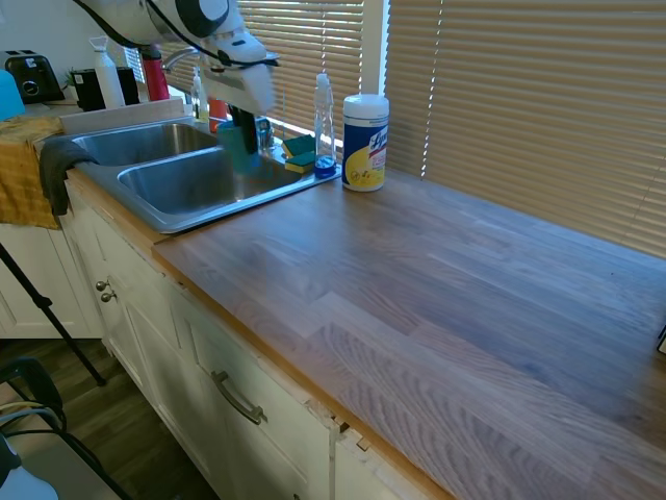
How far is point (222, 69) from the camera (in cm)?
69.3
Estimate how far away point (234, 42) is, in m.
0.66
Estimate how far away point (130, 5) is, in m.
0.56
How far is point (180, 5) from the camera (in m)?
0.54
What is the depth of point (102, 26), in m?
0.58
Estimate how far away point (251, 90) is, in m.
0.66
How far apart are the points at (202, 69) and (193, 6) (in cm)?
22.8
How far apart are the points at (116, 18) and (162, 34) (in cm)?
6.4
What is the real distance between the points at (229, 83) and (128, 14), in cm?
18.4
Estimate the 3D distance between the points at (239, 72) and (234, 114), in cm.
13.1
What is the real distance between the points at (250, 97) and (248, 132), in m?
0.10
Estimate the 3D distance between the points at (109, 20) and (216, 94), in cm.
22.1
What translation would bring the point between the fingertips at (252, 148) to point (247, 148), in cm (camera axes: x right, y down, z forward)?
-0.9, 0.2, -0.7
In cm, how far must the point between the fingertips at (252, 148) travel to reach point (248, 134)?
4.0
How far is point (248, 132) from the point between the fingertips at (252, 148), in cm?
4.4
